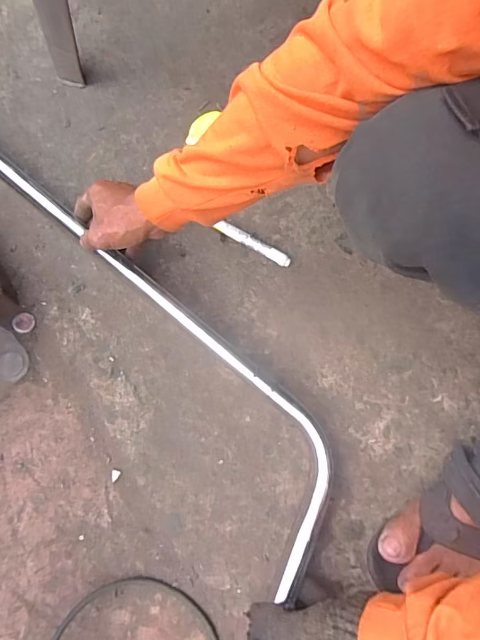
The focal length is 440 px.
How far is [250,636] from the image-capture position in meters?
0.42

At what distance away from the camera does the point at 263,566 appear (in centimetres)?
47.9

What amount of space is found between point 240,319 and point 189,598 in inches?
11.69

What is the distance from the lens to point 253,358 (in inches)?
21.02

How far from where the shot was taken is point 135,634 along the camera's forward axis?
0.46 meters

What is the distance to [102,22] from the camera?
0.63 metres

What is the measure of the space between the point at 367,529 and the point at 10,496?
1.251ft

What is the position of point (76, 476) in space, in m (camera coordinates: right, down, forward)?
(-0.182, 0.170, 0.487)

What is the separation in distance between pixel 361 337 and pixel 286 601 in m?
0.28

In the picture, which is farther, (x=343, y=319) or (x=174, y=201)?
(x=343, y=319)

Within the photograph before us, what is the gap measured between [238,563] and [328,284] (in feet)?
1.06

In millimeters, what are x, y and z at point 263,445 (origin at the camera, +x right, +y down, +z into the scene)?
(23, 138, 510)

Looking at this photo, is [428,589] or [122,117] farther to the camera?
[122,117]

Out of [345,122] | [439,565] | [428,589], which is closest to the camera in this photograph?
[345,122]

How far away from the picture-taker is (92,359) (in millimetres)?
513

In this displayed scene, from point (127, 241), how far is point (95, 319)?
0.420 feet

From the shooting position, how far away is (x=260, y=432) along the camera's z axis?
51.3 cm

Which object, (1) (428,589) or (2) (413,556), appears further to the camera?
(2) (413,556)

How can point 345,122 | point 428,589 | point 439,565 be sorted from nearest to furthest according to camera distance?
point 345,122
point 428,589
point 439,565

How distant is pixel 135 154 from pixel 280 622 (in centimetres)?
53.9

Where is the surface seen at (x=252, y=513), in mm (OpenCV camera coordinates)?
(10, 204, 491)

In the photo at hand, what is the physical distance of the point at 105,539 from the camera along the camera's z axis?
0.48 m

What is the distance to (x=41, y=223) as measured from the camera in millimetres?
539
